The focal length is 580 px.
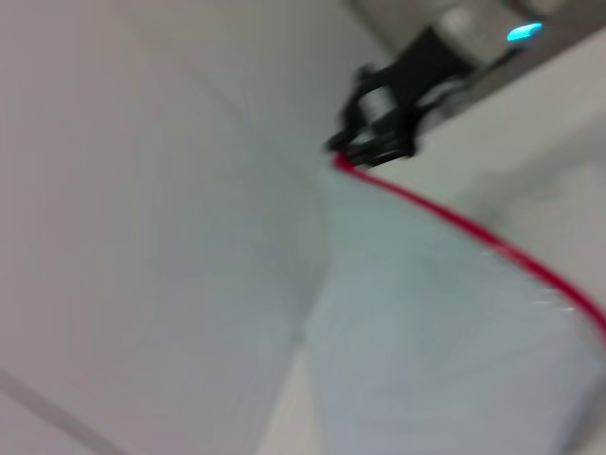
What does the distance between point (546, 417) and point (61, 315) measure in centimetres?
41.1

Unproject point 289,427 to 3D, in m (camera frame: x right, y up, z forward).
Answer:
(-0.008, -0.200, 0.589)

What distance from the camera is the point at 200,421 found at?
0.589 m

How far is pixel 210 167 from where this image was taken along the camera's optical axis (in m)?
0.690

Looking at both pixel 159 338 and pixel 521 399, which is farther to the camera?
pixel 159 338

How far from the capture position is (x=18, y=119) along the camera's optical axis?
563mm

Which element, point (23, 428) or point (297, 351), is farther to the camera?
point (297, 351)

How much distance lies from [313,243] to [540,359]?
15.41 inches

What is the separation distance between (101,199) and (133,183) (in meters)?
0.042

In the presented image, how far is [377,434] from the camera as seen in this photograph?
1.559ft

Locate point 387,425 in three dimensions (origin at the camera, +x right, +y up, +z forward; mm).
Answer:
(74, -160, 474)

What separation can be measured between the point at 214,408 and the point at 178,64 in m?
0.401

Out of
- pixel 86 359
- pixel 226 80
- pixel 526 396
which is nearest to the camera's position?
pixel 526 396

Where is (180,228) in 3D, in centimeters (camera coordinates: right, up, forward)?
(-12.9, 0.1, 63.9)

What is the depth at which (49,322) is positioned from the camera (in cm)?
52.5

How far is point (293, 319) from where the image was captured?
696mm

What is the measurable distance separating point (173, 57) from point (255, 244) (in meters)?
0.246

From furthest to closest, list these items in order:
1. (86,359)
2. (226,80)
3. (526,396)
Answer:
(226,80) → (86,359) → (526,396)

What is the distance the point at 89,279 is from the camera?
55.9 cm

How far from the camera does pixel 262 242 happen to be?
2.317 feet

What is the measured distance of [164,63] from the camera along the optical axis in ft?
2.255

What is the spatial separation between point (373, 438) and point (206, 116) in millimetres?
424
